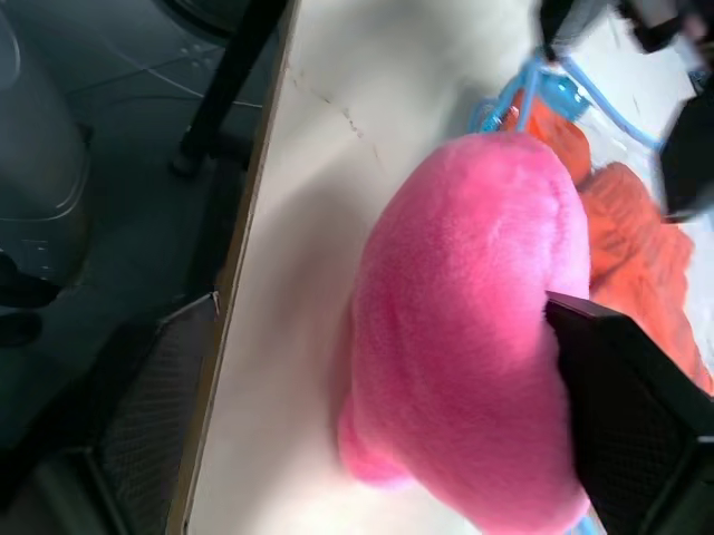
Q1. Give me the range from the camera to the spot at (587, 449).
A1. 7.4 centimetres.

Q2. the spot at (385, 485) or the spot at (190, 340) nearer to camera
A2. The spot at (190, 340).

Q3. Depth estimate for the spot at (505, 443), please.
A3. 8.2 centimetres.

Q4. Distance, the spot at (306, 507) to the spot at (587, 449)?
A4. 9.8 centimetres.

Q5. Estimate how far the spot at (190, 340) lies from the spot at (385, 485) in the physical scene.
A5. 9.3 centimetres.

